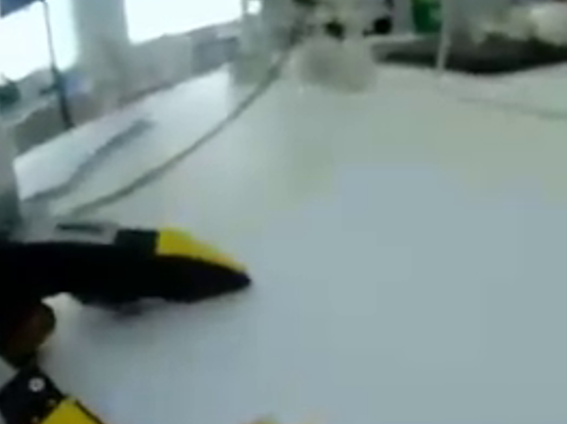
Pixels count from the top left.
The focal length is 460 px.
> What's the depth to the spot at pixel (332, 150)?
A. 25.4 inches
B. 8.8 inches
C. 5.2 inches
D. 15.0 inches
D.
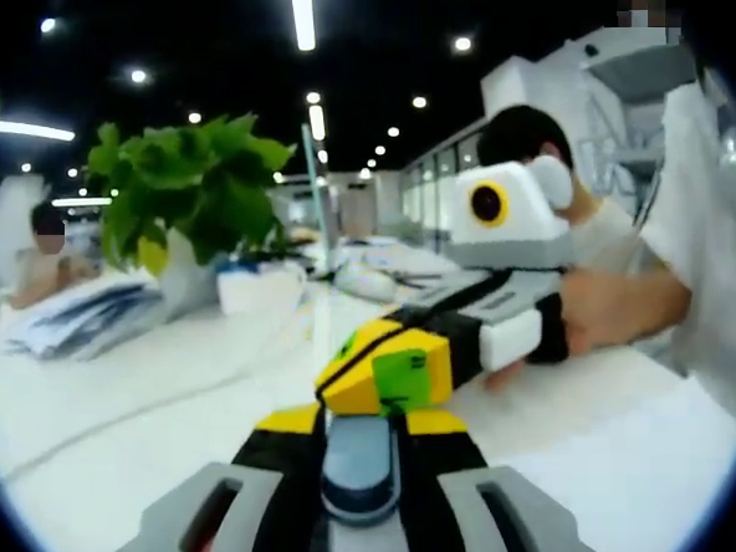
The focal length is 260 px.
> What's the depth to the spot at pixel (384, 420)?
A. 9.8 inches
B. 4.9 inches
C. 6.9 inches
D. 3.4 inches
D.
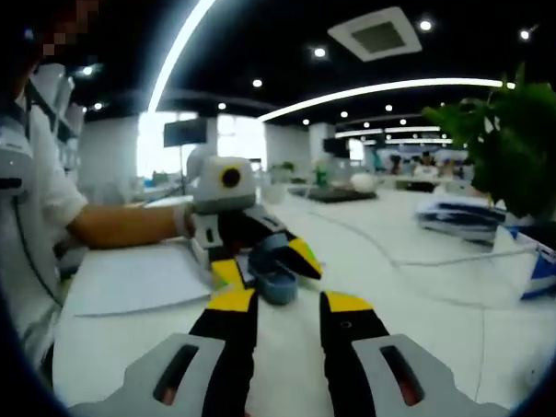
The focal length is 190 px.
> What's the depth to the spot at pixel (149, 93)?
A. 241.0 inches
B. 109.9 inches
B.
